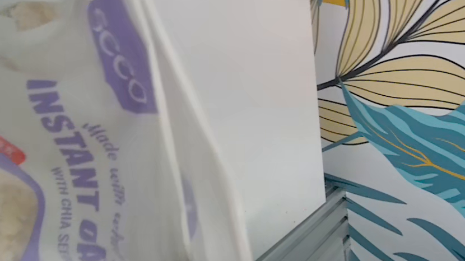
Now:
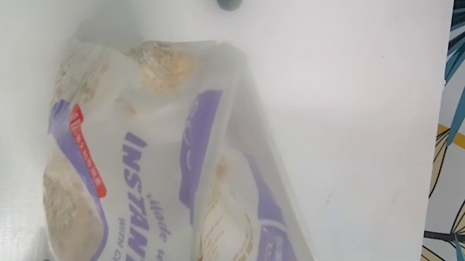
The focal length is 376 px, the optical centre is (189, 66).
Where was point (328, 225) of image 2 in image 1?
[240, 88]
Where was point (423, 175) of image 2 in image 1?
[304, 36]
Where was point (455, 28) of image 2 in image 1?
out of view
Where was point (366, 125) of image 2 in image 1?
out of view
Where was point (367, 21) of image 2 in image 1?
out of view
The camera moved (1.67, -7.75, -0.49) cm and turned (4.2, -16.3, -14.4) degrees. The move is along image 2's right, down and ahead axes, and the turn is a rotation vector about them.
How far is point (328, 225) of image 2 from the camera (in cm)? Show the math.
Same point in image 1: (240, 88)
Lens distortion: small, but non-square pixels can throw off triangulation
Depth ≈ 40.2 cm
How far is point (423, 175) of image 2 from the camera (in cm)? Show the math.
Same point in image 1: (304, 36)
Lens distortion: small, but non-square pixels can throw off triangulation
Depth ≈ 47.8 cm
